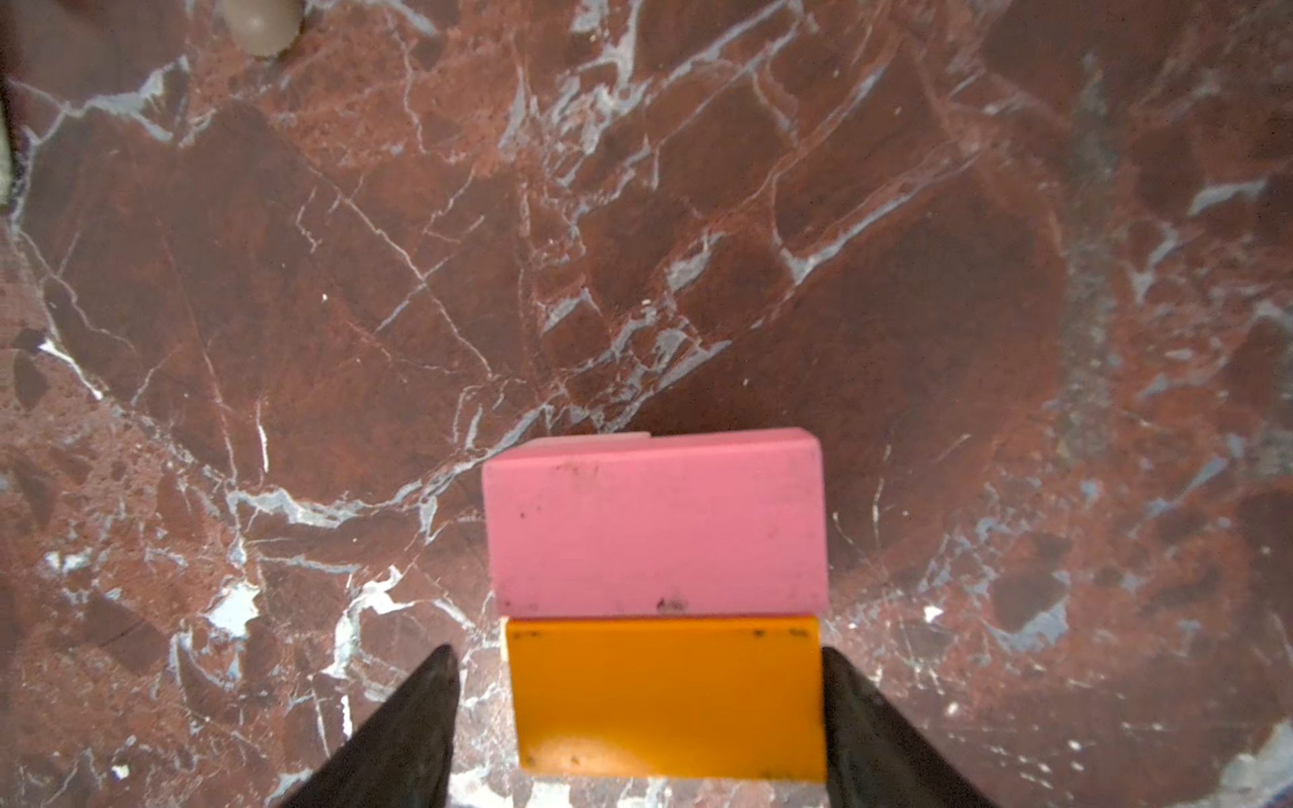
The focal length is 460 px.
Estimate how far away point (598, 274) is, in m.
0.123
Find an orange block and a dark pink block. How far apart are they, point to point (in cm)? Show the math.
Orange block: at (689, 697), depth ~ 8.3 cm
Dark pink block: at (640, 523), depth ~ 8.0 cm
Offset across the image ~ 3.1 cm
Depth offset = 8.3 - 8.0 = 0.3 cm
Distance = sqrt(offset across the image**2 + depth offset**2) = sqrt(3.1**2 + 0.3**2) = 3.1 cm
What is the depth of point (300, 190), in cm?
13.2
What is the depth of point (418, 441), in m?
0.134
